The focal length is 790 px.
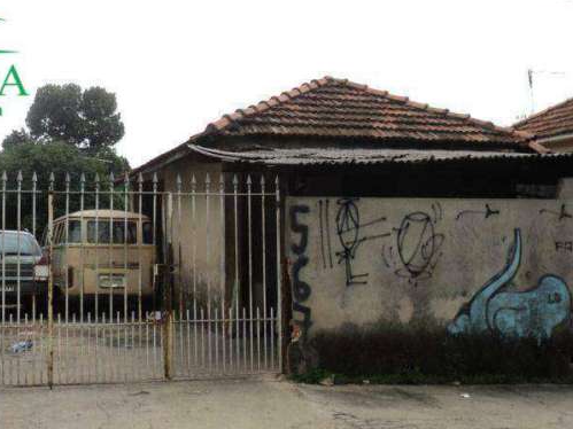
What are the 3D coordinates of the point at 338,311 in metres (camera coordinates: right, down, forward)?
(0.55, 1.02, 8.30)

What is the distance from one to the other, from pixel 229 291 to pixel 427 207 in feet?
12.9

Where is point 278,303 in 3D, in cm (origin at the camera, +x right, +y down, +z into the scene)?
(-8, 94, 833)

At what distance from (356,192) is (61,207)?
12.4 metres

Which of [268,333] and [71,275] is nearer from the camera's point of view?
[268,333]

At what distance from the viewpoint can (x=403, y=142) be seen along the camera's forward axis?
11.9m

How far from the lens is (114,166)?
3638cm

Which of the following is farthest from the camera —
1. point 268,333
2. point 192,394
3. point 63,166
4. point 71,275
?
point 63,166

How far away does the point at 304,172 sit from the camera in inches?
330

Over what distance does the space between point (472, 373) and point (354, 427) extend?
7.81 feet

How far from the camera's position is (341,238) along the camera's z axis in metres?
8.31

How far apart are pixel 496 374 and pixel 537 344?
60 centimetres

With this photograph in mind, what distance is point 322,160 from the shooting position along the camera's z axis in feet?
26.9

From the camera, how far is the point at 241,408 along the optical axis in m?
7.14

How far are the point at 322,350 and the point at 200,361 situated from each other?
162cm

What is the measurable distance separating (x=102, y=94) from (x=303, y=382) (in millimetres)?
37852

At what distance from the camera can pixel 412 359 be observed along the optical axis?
8434mm

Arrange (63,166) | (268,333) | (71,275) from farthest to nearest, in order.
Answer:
(63,166) → (71,275) → (268,333)

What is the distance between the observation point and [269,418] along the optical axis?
22.6 ft

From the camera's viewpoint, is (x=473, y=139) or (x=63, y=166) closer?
(x=473, y=139)

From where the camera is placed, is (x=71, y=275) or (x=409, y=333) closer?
(x=409, y=333)

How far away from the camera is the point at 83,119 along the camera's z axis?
43015 mm

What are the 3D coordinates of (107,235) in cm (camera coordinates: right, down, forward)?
(-292, 35, 1297)
